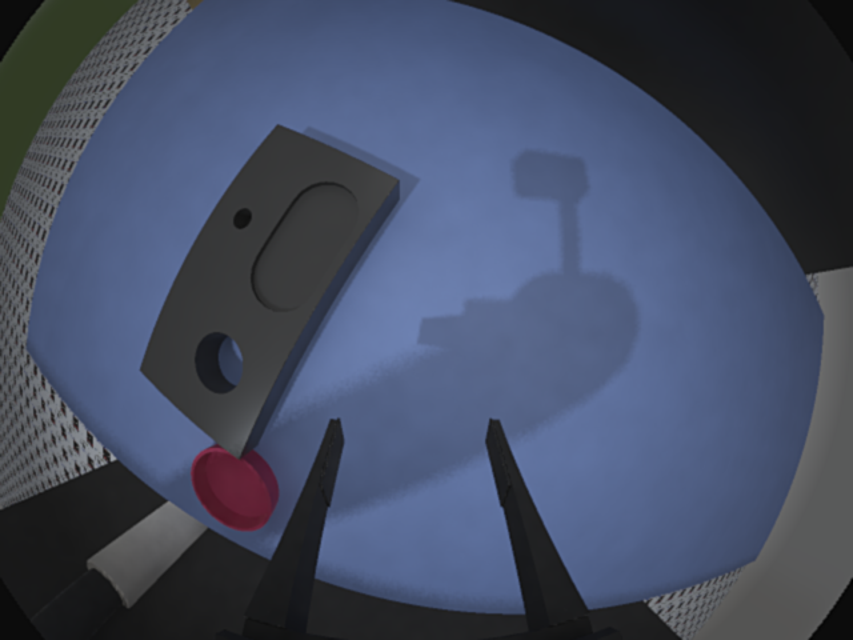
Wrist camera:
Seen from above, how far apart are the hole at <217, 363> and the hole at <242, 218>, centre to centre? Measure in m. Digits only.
0.09
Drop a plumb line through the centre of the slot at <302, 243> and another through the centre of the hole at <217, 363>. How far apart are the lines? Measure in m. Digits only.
0.09
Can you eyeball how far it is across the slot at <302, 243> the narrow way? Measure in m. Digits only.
0.05
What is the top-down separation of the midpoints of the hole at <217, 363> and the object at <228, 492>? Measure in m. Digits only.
0.10
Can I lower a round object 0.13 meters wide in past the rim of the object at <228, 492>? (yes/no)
No
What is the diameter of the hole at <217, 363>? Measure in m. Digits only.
0.04
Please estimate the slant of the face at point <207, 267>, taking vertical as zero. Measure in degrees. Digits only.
90
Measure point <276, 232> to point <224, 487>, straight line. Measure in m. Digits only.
0.20
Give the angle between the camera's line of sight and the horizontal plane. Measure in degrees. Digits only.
85
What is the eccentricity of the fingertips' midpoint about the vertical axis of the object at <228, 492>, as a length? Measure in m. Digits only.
0.16
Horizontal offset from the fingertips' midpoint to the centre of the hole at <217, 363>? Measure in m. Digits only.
0.13
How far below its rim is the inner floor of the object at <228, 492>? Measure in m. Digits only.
0.02
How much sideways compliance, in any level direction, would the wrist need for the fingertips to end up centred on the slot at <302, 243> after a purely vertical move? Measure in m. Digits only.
0.12
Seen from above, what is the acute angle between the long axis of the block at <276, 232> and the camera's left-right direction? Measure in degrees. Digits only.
59
